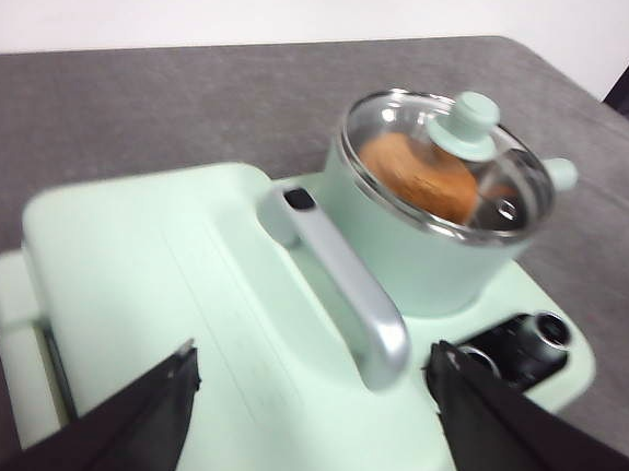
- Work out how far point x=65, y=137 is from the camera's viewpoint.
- approx. 468 mm
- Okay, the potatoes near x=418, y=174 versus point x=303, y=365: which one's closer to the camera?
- point x=303, y=365
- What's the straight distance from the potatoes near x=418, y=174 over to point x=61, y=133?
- approx. 338 mm
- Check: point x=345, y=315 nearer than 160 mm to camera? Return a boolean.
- false
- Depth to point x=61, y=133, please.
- approx. 469 mm
